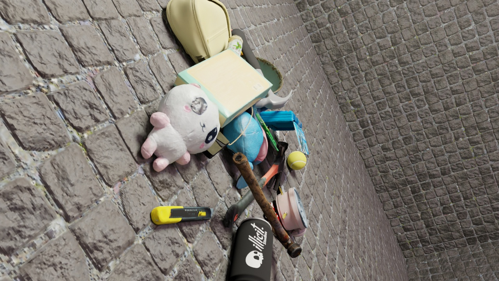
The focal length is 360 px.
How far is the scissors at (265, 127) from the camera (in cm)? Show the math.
Edges: (253, 108), (278, 151)
Actual span across the view ≈ 12.4 cm
Span in pixels = sqrt((278 - 253)^2 + (151 - 108)^2) = 50 px
Depth = focal length * actual span / span in pixels = 360 * 12.4 / 50 = 89.3 cm
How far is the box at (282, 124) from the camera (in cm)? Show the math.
Edges: (259, 113), (308, 149)
Actual span across the view ≈ 17.4 cm
Span in pixels = sqrt((308 - 259)^2 + (149 - 113)^2) = 61 px
Depth = focal length * actual span / span in pixels = 360 * 17.4 / 61 = 102.7 cm
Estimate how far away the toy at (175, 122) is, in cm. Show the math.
Edges: (143, 157), (209, 99)
Actual span across the view ≈ 16.0 cm
Span in pixels = sqrt((209 - 143)^2 + (157 - 99)^2) = 88 px
Depth = focal length * actual span / span in pixels = 360 * 16.0 / 88 = 65.5 cm
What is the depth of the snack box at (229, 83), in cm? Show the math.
Edges: (174, 83), (272, 86)
Actual span across the view ≈ 21.9 cm
Span in pixels = sqrt((272 - 174)^2 + (86 - 83)^2) = 98 px
Depth = focal length * actual span / span in pixels = 360 * 21.9 / 98 = 80.4 cm
